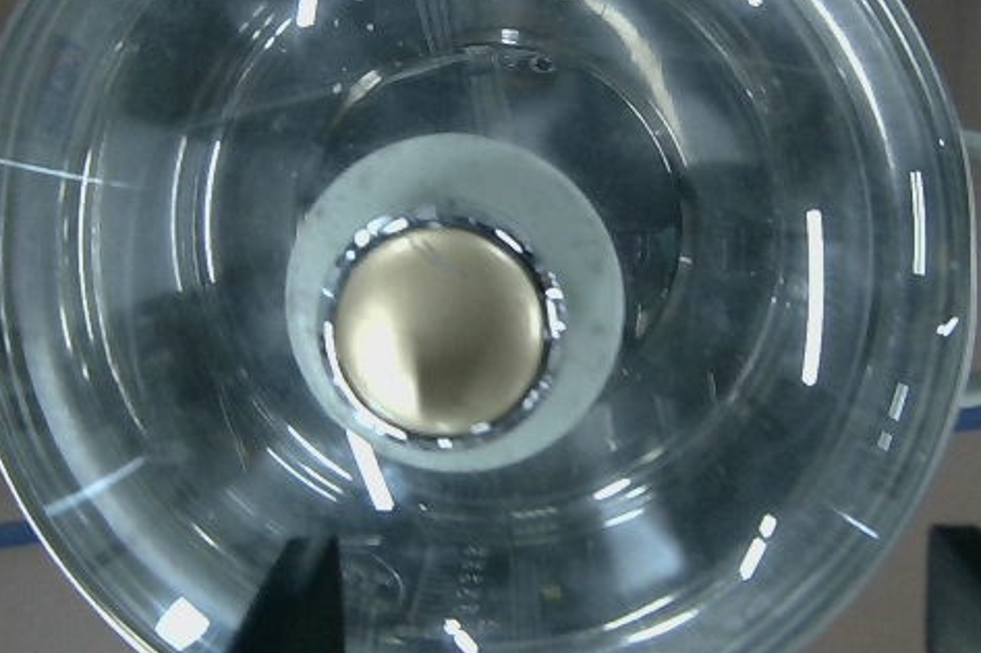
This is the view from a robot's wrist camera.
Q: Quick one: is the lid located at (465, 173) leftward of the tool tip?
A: yes
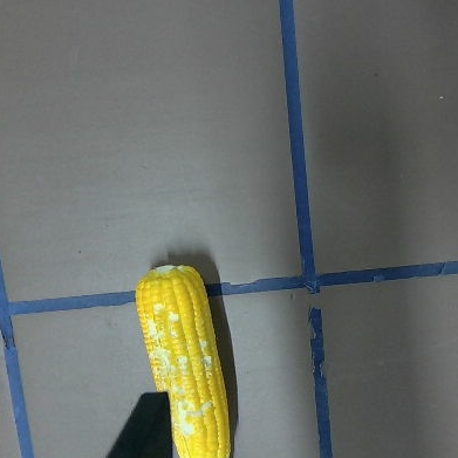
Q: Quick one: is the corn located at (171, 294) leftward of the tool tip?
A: yes
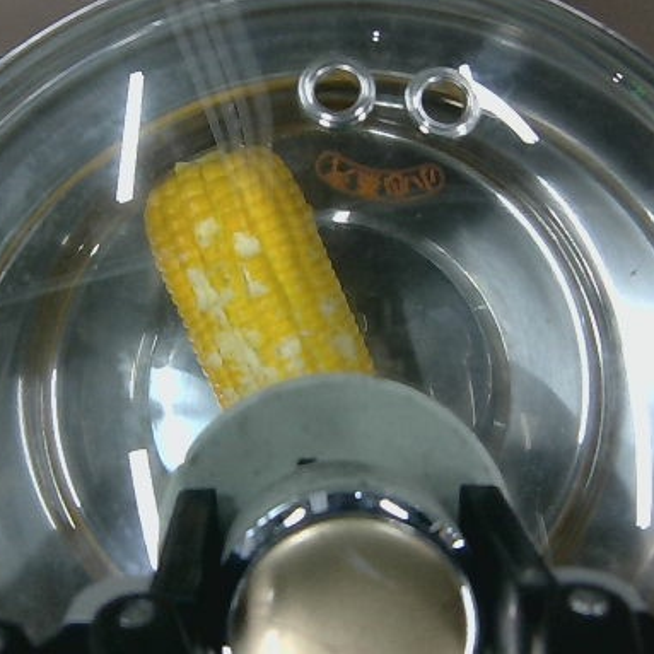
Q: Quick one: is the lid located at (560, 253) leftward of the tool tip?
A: no
